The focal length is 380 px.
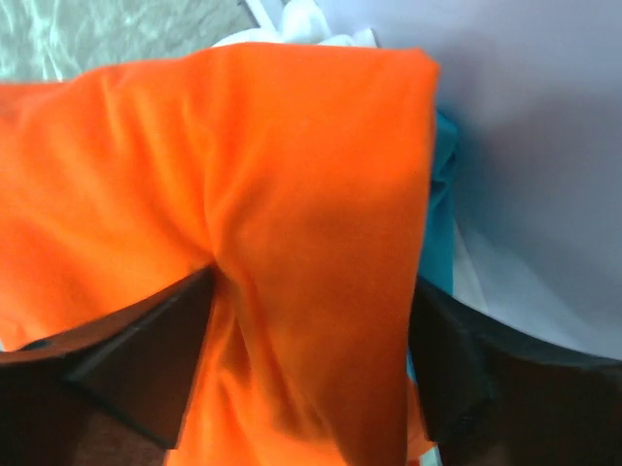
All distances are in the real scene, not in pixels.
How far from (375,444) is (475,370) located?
55 mm

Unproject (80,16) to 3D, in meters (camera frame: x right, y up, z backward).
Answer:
(-0.160, 0.144, -0.254)

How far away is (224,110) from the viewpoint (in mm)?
128

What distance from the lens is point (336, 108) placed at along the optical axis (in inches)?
4.70

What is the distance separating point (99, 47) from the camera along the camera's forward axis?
257 mm

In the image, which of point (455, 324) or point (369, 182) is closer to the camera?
point (455, 324)

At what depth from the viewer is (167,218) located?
0.14 meters

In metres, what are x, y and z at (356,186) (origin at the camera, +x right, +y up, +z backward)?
(0.011, 0.013, -0.116)

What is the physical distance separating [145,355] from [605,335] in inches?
5.81

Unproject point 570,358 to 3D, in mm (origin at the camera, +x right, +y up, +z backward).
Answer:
(42, -21, -63)

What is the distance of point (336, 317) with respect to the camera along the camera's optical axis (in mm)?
118

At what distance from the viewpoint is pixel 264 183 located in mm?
123

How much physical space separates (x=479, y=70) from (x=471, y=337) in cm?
8.4

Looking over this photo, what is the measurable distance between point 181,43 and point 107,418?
0.25 meters

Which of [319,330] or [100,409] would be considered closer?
[100,409]

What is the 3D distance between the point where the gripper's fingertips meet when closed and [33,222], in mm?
113

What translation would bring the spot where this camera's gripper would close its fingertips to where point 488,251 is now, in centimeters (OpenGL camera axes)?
(8.5, 0.9, -3.0)

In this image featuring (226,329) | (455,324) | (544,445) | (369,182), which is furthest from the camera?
(226,329)

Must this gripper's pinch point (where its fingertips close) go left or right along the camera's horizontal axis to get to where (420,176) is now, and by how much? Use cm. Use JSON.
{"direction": "right", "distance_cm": 3.6}

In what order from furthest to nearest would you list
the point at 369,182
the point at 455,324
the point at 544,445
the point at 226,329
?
1. the point at 226,329
2. the point at 369,182
3. the point at 455,324
4. the point at 544,445

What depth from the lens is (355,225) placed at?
0.12 metres

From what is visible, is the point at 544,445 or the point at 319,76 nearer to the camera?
the point at 544,445

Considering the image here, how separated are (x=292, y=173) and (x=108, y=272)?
90 mm

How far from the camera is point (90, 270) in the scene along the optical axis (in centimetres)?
15.4

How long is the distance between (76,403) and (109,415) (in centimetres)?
1.3

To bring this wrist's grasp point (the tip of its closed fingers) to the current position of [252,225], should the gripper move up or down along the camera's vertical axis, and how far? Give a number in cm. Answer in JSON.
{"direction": "up", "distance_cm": 2.0}

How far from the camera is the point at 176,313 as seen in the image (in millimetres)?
115
